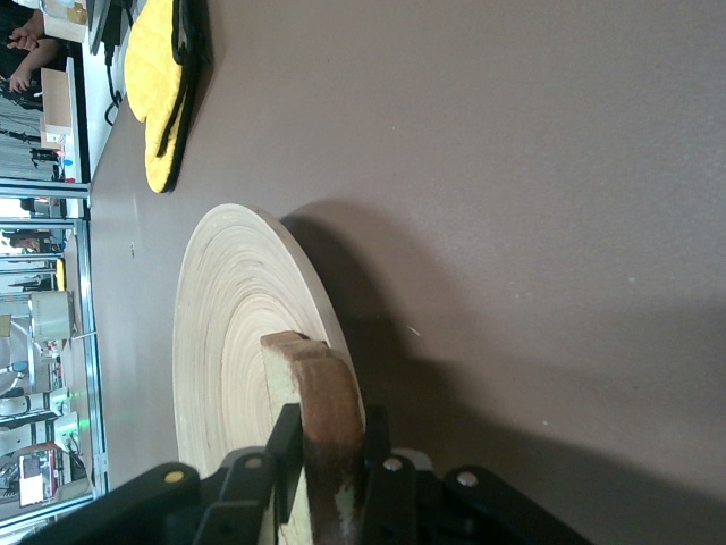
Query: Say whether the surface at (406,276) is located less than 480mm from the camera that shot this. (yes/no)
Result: yes
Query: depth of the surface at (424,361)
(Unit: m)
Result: The depth of the surface at (424,361) is 0.200m.
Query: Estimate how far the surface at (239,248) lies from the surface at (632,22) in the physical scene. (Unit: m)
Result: From the surface at (632,22) to the surface at (239,248) it is 0.238m.
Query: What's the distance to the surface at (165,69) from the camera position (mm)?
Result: From the viewpoint of this photo, the surface at (165,69) is 452mm away.
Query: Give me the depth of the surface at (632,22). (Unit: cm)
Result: From where the picture was taken, the surface at (632,22) is about 12.6cm away.
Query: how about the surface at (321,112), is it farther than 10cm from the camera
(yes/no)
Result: yes
